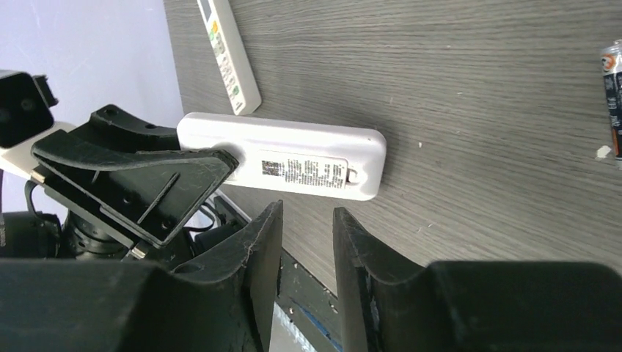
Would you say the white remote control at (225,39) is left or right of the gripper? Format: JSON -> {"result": "left"}
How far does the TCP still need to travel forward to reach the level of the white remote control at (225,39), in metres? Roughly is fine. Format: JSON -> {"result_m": 0.22}
